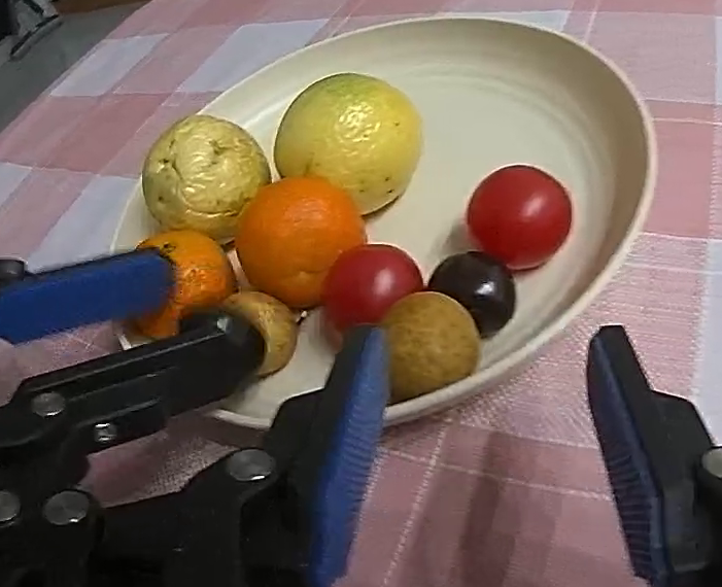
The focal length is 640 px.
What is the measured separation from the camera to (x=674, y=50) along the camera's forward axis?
0.817 feet

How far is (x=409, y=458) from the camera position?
17.5cm

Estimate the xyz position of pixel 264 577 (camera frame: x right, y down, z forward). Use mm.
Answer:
(-13, 36, 73)

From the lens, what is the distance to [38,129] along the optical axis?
413 mm

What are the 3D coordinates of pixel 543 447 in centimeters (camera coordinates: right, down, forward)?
(4.7, 4.3, 16.3)

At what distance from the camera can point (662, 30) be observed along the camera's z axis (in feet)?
0.86

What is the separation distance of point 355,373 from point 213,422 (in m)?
0.11

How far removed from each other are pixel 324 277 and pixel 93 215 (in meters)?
0.18

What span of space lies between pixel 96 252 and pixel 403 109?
167mm

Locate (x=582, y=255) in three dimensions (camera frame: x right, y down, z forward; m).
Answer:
(0.070, -0.011, 0.193)

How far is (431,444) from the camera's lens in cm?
17.5

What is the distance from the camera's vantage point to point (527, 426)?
0.17 metres

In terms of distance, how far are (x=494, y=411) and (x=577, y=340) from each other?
0.107ft

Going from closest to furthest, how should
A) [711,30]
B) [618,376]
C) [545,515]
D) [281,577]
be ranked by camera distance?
[281,577] → [618,376] → [545,515] → [711,30]

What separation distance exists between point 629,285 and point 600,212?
3.0 cm

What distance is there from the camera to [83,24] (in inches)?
85.99

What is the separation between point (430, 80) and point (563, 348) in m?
0.15

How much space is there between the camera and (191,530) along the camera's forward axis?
0.239ft

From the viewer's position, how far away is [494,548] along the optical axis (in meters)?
0.15

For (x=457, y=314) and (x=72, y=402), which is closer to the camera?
(x=72, y=402)

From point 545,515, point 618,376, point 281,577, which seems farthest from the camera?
point 545,515

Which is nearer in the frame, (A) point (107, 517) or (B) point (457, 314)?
(A) point (107, 517)

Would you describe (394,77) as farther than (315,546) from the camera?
Yes
